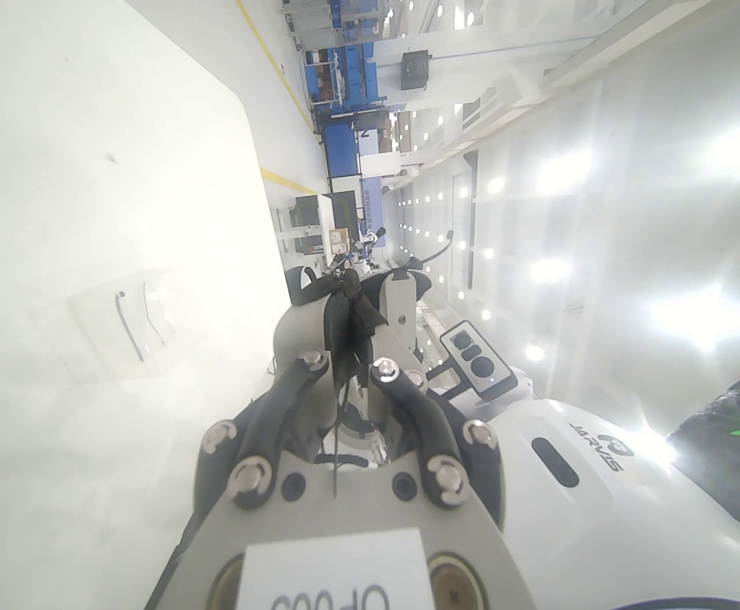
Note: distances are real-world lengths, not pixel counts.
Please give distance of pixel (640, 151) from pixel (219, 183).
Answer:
4.15 meters
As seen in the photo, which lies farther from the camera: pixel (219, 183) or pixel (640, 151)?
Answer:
pixel (640, 151)
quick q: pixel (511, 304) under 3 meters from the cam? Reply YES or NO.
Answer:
NO
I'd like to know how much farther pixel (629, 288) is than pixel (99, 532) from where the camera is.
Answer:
2.72 meters
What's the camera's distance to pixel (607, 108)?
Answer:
2.95 meters
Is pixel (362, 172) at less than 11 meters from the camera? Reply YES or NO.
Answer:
YES
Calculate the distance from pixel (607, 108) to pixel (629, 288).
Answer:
2.07 meters
